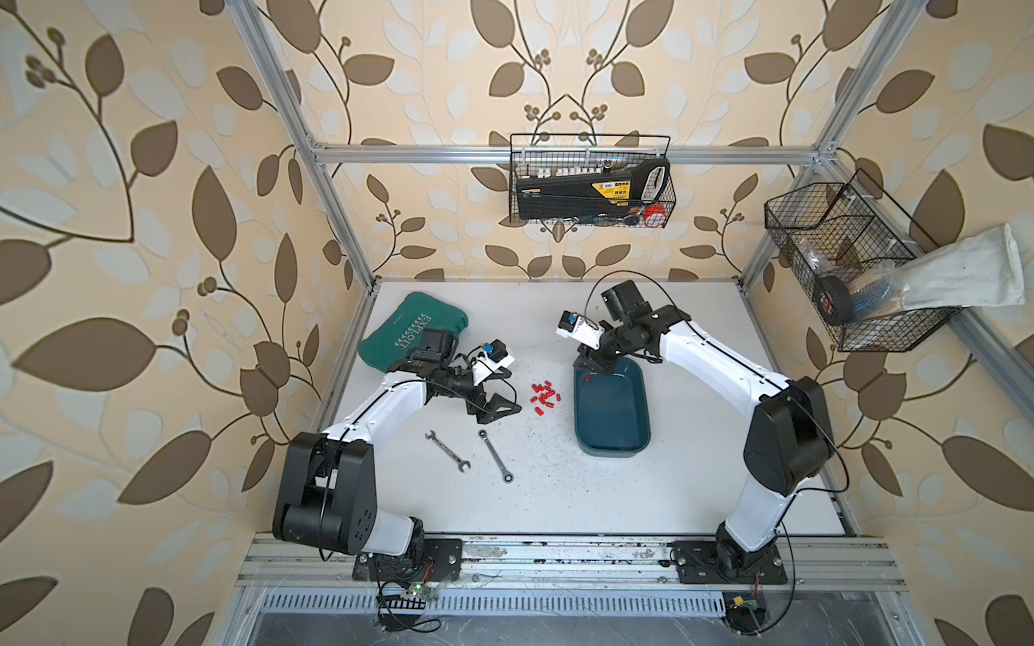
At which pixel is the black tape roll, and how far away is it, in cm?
(833, 299), 67.9 cm
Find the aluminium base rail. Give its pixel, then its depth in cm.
(489, 567), 75.6 cm
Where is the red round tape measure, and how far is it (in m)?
(654, 214), 0.878 m
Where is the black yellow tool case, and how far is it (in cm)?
(615, 192), 84.8 cm
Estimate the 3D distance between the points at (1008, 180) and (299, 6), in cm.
120.0
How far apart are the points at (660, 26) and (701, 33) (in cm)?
8.4
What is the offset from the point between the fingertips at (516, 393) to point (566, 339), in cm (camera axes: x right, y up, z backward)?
10.2, 11.4, 3.4
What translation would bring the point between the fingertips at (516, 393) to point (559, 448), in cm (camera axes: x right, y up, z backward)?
9.6, -13.8, -7.5
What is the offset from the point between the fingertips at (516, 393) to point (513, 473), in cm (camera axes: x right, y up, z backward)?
-0.8, -18.4, -4.5
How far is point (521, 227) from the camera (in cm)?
111.8
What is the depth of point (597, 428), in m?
0.906
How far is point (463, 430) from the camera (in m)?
0.923
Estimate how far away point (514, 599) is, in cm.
72.1
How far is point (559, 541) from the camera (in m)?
0.785
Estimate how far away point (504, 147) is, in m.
0.921
